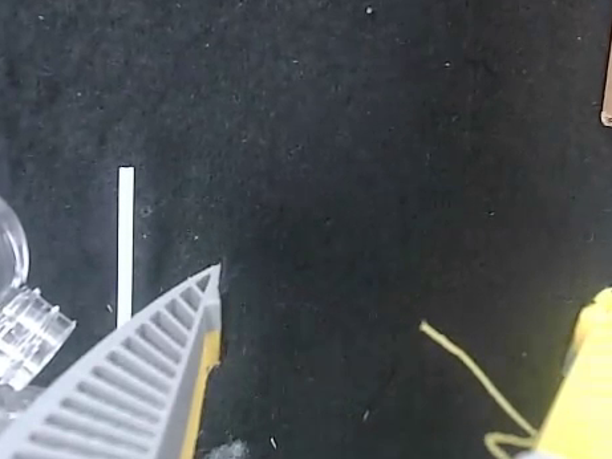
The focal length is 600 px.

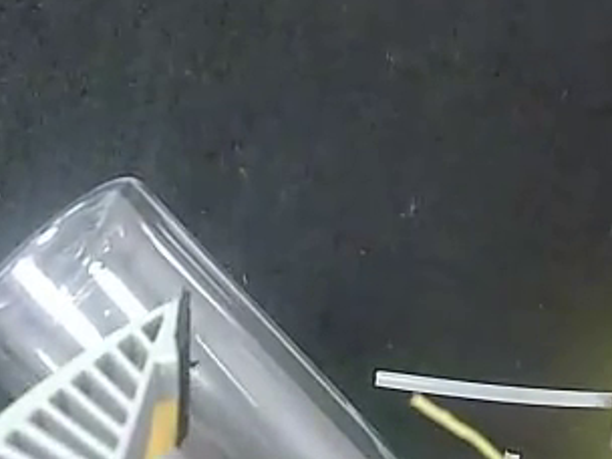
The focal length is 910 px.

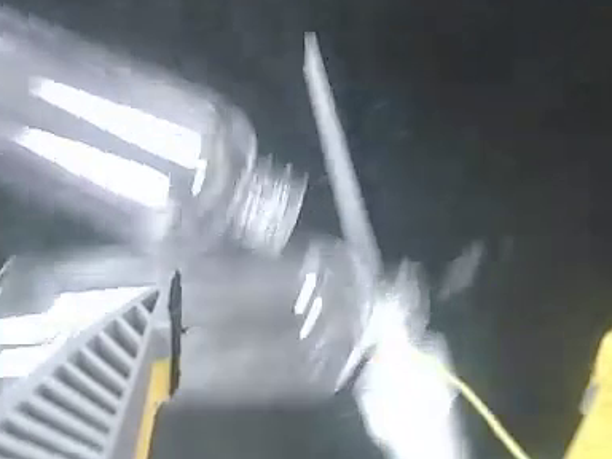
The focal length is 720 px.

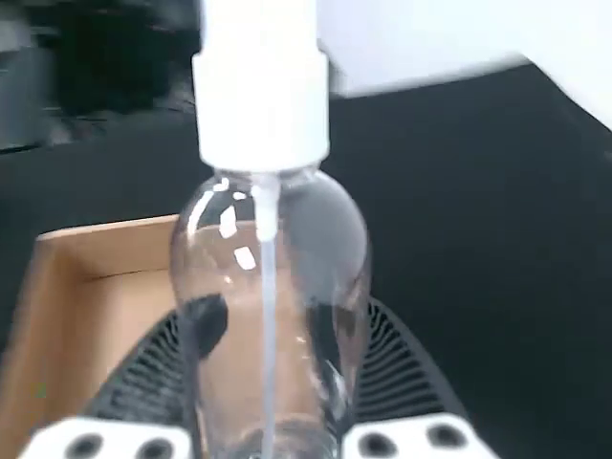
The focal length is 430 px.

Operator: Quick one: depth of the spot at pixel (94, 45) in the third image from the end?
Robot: about 0.205 metres
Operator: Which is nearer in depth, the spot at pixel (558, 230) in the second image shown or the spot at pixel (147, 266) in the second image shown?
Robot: the spot at pixel (147, 266) in the second image shown
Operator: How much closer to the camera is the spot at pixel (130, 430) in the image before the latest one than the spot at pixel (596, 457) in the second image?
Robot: 0.095 metres
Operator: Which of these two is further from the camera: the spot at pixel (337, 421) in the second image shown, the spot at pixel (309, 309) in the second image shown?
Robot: the spot at pixel (309, 309) in the second image shown
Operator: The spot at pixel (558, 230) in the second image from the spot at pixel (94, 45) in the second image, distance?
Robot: about 0.114 metres
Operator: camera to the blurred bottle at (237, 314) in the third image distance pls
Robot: about 0.228 metres
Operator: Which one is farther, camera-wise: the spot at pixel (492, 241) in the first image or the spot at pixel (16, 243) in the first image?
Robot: the spot at pixel (492, 241) in the first image
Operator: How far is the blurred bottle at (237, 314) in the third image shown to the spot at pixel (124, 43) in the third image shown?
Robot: about 0.090 metres
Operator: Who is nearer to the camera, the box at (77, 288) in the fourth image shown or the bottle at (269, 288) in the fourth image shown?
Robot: the bottle
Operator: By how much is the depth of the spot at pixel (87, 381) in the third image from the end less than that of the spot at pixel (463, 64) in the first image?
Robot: 0.080 metres
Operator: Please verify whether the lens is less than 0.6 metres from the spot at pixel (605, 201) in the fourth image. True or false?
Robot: true
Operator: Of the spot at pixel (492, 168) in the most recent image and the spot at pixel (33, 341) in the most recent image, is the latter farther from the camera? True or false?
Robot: false
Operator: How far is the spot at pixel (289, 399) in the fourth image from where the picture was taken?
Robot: about 0.098 metres
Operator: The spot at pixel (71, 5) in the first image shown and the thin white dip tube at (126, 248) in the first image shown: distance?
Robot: about 0.070 metres
